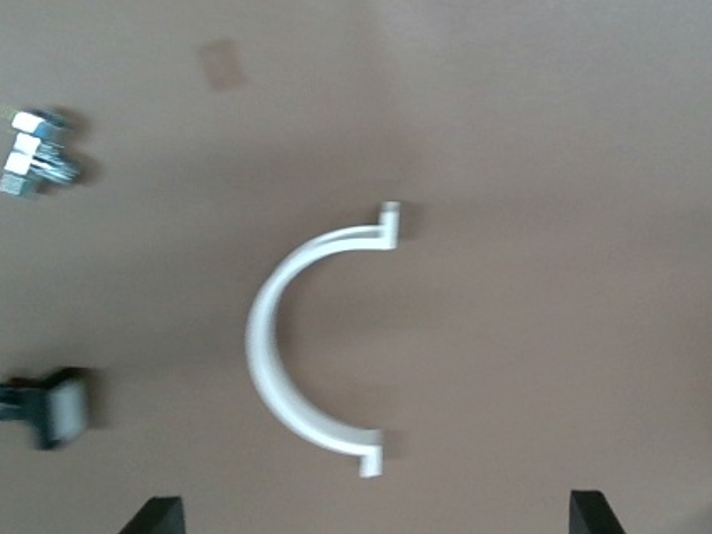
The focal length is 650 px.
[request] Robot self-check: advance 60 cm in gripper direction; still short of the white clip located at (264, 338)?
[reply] no
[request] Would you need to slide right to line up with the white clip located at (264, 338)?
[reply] no
